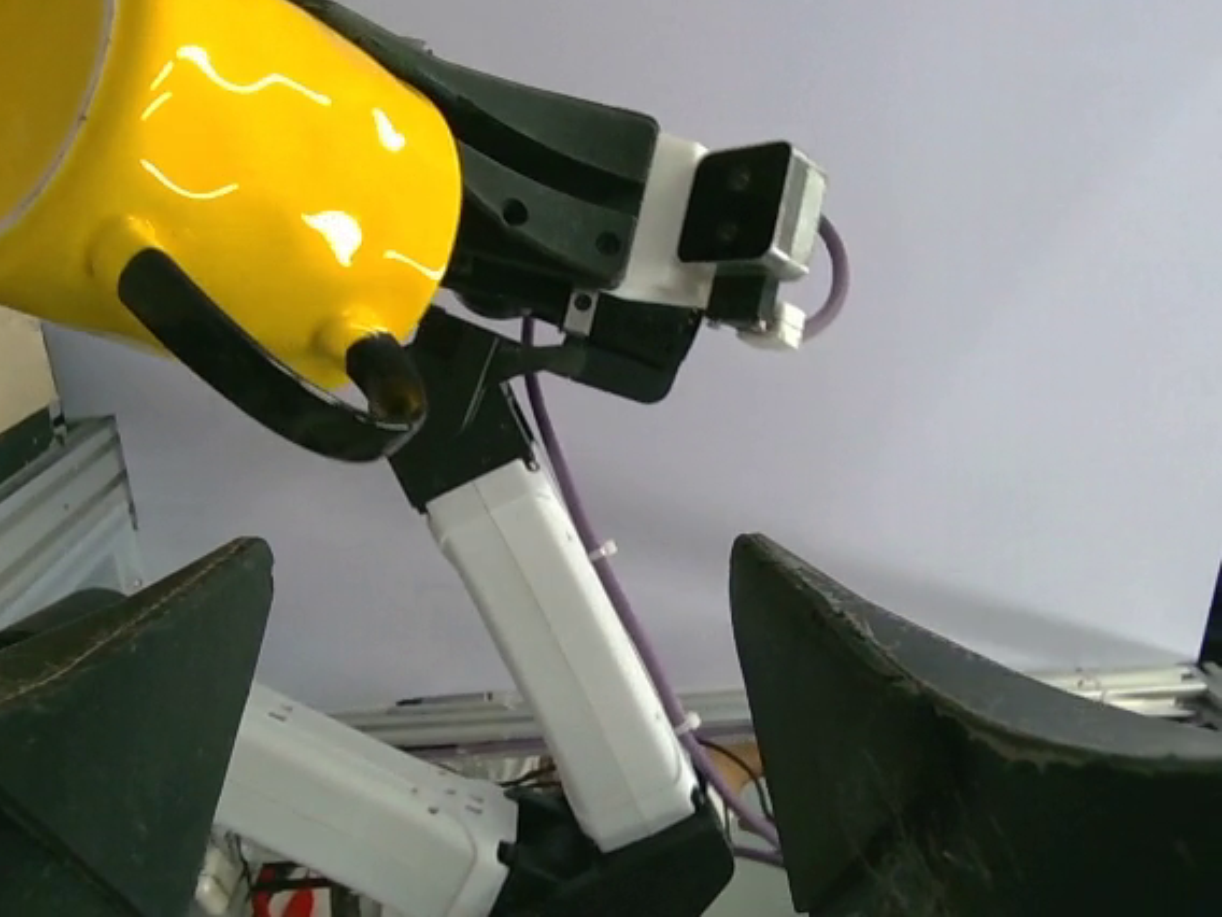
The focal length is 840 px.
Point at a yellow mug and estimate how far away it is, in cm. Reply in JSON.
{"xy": [168, 164], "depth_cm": 14.7}
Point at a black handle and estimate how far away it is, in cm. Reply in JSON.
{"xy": [162, 298], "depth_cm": 14.6}
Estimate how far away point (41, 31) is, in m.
0.156
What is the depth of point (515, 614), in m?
0.372
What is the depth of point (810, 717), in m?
0.104
